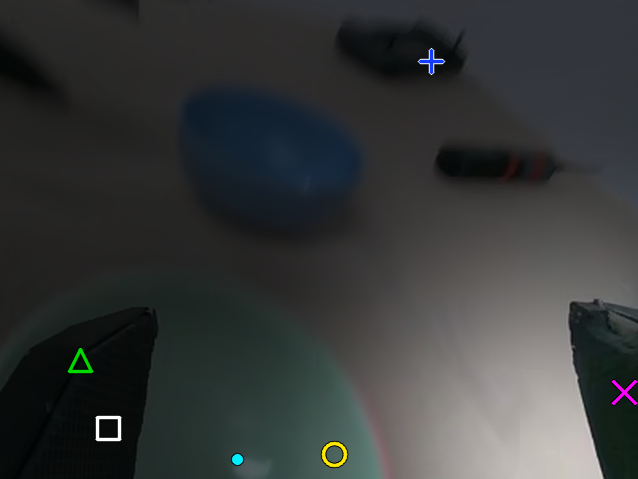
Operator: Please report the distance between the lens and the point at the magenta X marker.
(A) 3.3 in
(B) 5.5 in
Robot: (A)
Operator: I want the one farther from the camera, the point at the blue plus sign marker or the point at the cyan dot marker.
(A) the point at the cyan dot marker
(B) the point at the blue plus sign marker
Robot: (B)
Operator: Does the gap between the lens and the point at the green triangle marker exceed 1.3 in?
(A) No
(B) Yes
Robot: (B)
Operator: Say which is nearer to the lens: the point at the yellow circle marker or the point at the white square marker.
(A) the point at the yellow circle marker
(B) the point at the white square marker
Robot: (B)
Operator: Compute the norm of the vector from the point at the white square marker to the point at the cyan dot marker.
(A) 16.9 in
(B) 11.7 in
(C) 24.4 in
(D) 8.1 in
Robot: (D)
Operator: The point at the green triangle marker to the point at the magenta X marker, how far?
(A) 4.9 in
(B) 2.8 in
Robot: (B)
